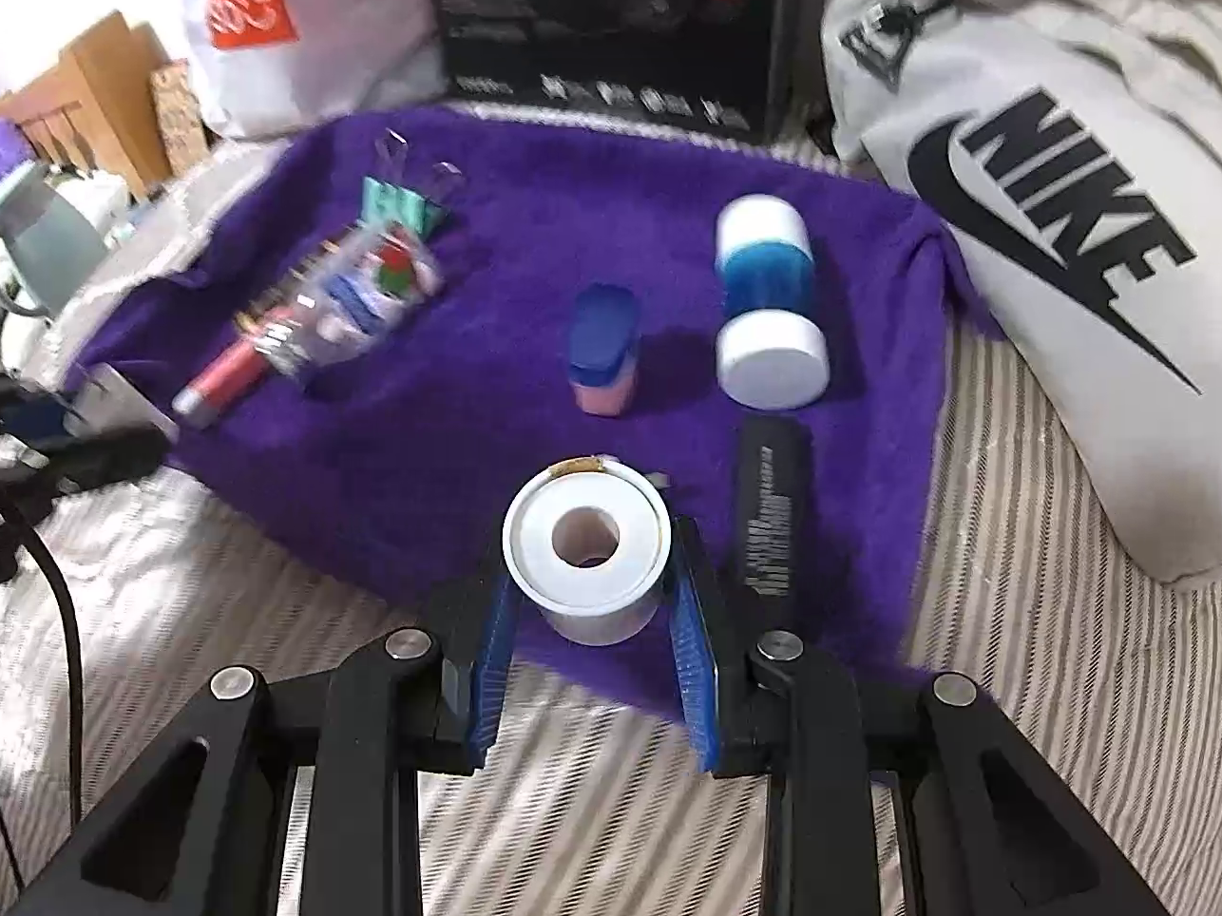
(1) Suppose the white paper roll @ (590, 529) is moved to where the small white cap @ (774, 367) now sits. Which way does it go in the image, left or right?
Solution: right
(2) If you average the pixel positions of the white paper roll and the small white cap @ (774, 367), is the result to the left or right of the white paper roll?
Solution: right
